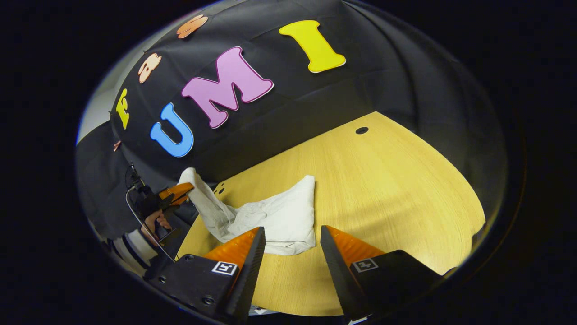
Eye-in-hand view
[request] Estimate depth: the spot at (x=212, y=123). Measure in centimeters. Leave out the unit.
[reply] 65.5
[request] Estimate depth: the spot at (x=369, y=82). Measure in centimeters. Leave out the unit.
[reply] 49.0
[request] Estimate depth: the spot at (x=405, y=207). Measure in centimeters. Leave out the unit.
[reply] 20.4
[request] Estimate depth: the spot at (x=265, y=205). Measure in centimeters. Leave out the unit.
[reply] 45.3
